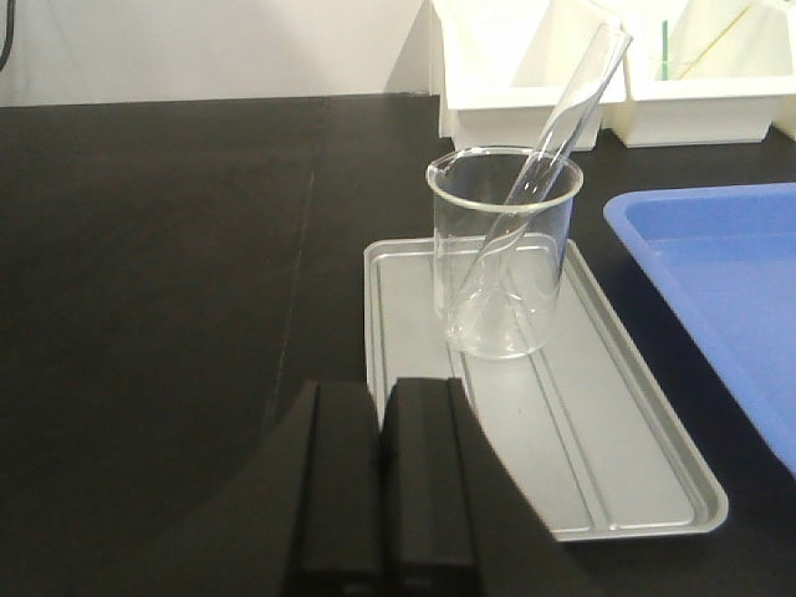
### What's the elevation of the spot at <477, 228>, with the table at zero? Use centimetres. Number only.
8.4

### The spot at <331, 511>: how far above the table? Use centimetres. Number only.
16.4

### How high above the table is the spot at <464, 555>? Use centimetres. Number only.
16.7

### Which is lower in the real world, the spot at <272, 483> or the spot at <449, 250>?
spot at <449, 250>

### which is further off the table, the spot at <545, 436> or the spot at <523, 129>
spot at <523, 129>

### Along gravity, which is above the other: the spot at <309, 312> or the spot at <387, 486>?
spot at <387, 486>

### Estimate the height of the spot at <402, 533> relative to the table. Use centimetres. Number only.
16.6

